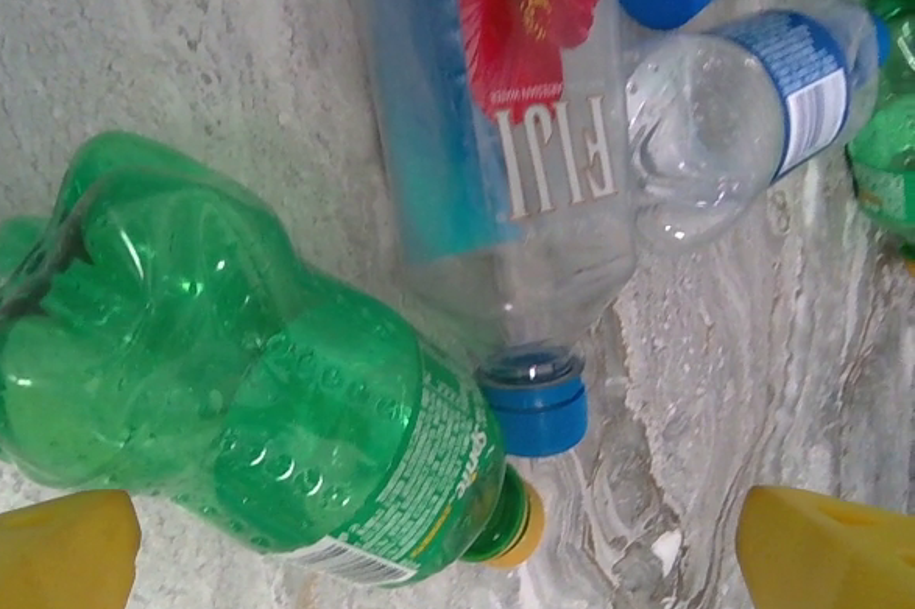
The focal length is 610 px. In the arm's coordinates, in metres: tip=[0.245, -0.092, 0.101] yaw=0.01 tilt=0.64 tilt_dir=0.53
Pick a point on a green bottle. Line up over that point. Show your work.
Green bottle: at (229, 399)
Going straight down, the gripper lands at: (358, 461)
Offset right in the image ≈ -0.023 m
Offset up in the image ≈ 0.016 m
Image right, in the arm's axes = (cos(yaw), sin(yaw)) = (cos(0.01), sin(0.01)) = (1.000, 0.010)
Image up, in the arm's axes = (-sin(yaw), cos(yaw)) = (-0.010, 1.000)
Move = offset right × image right + offset up × image up = -0.023 × (1.000, 0.010) + 0.016 × (-0.010, 1.000) = (-0.023, 0.016) m
Goal = tip + move = (0.245, -0.092) + (-0.023, 0.016) = (0.222, -0.076) m
Length of the move = √((-0.023)² + 0.016²) = 0.028 m
Lined up before moving (within 0.02 m)? 0.028 ≥ 0.02, so no
